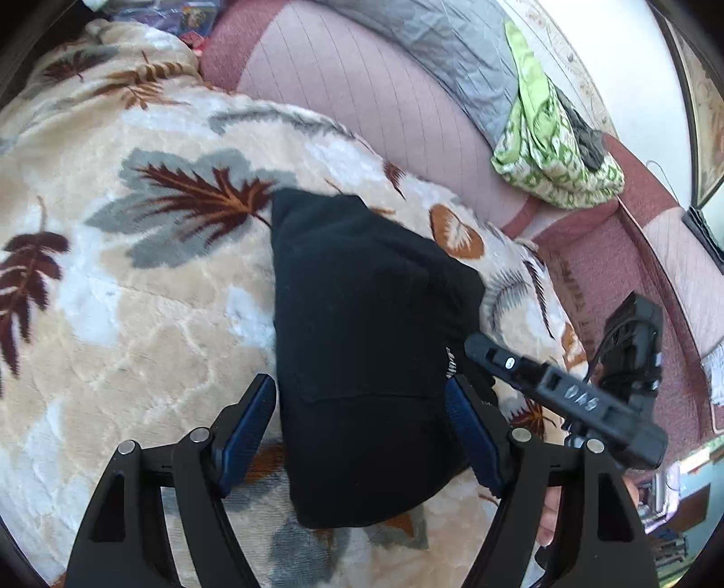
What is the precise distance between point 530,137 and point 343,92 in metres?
0.317

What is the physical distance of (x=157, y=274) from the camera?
0.394 feet

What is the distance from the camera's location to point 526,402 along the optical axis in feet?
0.902

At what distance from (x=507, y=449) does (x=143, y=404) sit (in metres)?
0.142

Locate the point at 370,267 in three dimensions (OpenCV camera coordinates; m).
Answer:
(0.005, -0.018, 0.142)

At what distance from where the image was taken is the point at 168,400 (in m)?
0.098

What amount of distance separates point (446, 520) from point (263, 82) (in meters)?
0.535

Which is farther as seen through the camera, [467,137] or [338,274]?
[467,137]

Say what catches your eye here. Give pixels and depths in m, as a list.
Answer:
- leaf blanket (136, 280): 0.111 m
- folded pants (362, 343): 0.125 m

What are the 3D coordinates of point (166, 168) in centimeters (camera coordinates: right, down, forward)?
(-14.5, -10.0, 15.2)

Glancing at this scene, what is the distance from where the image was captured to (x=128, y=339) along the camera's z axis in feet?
0.318

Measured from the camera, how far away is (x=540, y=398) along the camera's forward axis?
0.130 m

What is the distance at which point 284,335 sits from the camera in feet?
0.414

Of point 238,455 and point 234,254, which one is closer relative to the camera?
point 238,455

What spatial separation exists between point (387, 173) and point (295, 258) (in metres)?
0.272

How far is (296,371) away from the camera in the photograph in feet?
0.384

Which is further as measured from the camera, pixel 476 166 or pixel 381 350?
pixel 476 166

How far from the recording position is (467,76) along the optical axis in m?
0.312
